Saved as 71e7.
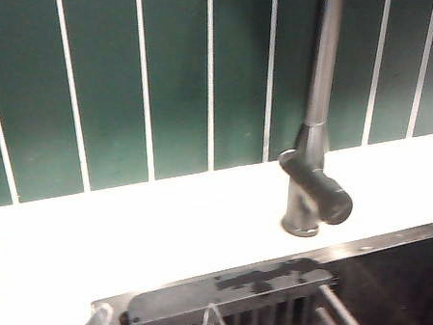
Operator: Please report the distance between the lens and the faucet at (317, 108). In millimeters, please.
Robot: 467
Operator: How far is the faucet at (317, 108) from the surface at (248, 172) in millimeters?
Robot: 140
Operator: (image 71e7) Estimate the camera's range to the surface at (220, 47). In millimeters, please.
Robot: 488
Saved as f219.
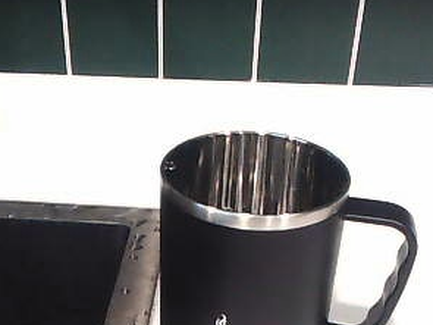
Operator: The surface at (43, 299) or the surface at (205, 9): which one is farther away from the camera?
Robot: surface at (205, 9)
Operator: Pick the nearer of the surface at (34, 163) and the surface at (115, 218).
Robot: surface at (115, 218)
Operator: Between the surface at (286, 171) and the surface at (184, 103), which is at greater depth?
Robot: surface at (184, 103)
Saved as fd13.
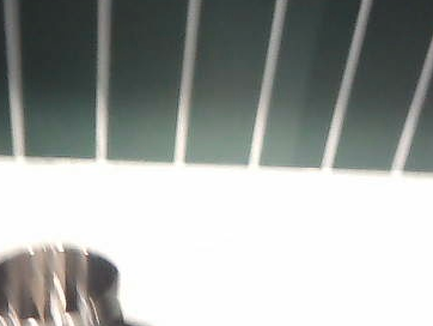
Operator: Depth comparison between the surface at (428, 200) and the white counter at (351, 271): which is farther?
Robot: surface at (428, 200)
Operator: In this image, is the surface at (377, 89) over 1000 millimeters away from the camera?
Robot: no
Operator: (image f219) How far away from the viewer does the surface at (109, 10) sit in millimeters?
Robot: 541
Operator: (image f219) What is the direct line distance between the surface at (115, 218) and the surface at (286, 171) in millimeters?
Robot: 163
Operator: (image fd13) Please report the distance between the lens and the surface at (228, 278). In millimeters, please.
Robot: 484
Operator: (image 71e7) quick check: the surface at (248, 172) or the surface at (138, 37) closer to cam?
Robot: surface at (138, 37)
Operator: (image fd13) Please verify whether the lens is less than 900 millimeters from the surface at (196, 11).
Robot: yes
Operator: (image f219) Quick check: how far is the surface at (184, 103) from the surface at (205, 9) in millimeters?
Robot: 75
